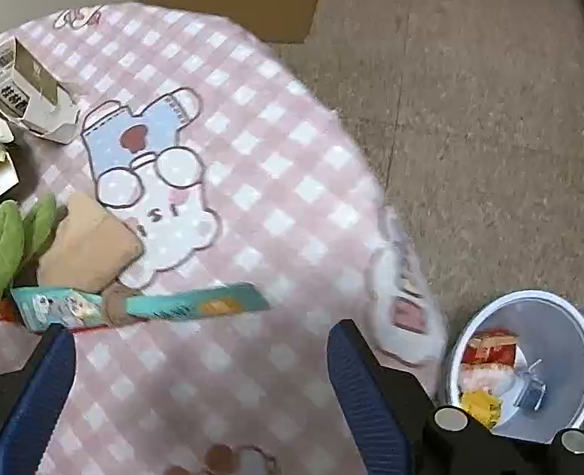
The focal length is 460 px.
### If I'm looking through this camera, how far away is the worktop at (275, 228)?
About 0.240 m.

### Is the bin at (567, 349) more distant from the camera than 0.4 m?
Yes.

### Depth-wise, the spot at pixel (155, 151) or the spot at pixel (418, 43): which comes first?
The spot at pixel (155, 151).

### What's the straight distance from the spot at pixel (202, 23) over to the worktop at (275, 228)?
About 0.165 m.

